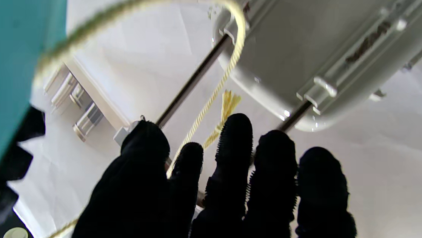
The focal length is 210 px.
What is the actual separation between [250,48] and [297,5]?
0.174 ft

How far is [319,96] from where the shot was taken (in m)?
0.181

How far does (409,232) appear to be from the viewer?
32.8 cm

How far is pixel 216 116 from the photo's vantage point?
426mm

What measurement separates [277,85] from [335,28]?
0.065 meters

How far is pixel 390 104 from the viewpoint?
0.358m

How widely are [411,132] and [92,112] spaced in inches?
26.48

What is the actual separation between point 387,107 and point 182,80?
1.300 feet

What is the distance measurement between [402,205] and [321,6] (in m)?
0.370

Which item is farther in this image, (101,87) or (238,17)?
(101,87)

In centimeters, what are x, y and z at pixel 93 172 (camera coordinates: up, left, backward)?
(-13.8, 30.7, -53.1)

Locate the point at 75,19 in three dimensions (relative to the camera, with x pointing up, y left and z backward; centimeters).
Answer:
(26.7, 36.2, -55.9)

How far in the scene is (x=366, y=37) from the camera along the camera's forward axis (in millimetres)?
167

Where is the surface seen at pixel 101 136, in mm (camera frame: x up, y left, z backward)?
(-47, 279, -523)

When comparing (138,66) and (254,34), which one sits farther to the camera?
(138,66)

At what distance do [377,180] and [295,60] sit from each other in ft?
1.031

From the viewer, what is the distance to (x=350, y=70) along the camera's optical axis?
0.172 m

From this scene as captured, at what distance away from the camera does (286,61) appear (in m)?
0.192

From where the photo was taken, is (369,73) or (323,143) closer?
(369,73)

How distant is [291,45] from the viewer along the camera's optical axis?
0.190 m

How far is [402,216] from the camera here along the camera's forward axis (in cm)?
33.5
